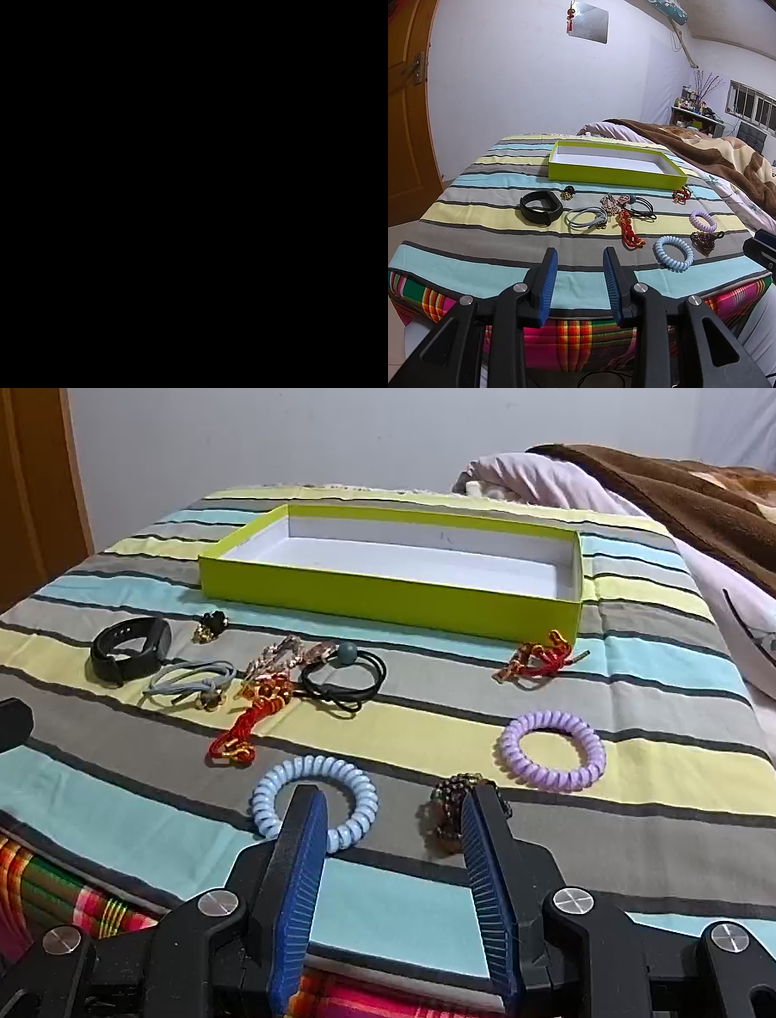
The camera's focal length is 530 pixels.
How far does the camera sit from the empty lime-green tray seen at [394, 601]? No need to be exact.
approx. 13 inches
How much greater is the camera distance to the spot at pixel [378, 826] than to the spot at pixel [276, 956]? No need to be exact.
approx. 6 inches
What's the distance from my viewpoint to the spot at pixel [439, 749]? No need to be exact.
approx. 10 inches
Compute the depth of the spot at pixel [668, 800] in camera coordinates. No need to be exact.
approx. 9 inches
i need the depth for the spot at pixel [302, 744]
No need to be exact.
approx. 10 inches
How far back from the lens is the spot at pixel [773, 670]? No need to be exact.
approx. 17 inches
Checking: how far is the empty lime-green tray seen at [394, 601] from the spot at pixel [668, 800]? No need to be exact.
approx. 8 inches
